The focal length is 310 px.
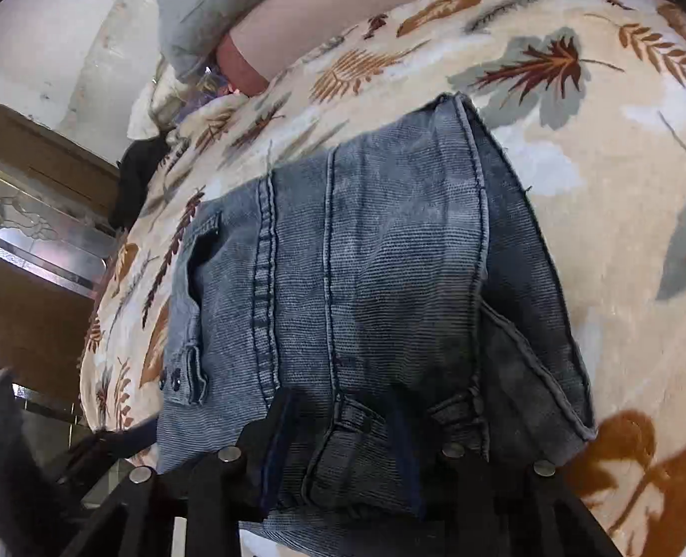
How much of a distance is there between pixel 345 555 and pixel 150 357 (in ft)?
1.02

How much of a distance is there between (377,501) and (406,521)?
15 mm

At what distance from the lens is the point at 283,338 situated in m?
0.12

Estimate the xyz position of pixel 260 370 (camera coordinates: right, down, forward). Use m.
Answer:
(-0.035, 0.039, 0.124)

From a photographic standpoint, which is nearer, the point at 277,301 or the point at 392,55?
the point at 277,301

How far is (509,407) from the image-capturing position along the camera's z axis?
84mm

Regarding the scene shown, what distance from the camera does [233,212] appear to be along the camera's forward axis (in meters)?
0.17

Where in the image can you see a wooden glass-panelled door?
(7, 242)

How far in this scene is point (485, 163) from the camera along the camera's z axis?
11.8cm

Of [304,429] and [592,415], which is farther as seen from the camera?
[304,429]

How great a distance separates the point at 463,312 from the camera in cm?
9.0

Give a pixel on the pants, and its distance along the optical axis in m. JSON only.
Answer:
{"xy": [381, 273], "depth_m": 0.111}

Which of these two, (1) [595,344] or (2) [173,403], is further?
(2) [173,403]

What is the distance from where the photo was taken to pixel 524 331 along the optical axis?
9.2 cm

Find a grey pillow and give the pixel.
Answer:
[212, 8]

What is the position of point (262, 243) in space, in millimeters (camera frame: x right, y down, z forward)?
(-39, -18, 147)

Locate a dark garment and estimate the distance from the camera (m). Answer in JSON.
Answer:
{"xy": [137, 182], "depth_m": 0.714}

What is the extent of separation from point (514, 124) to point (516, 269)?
0.390 ft

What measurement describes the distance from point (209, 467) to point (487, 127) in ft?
0.73

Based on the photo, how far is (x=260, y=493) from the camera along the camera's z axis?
2.33 inches

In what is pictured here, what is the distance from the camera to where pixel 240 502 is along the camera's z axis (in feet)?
0.18
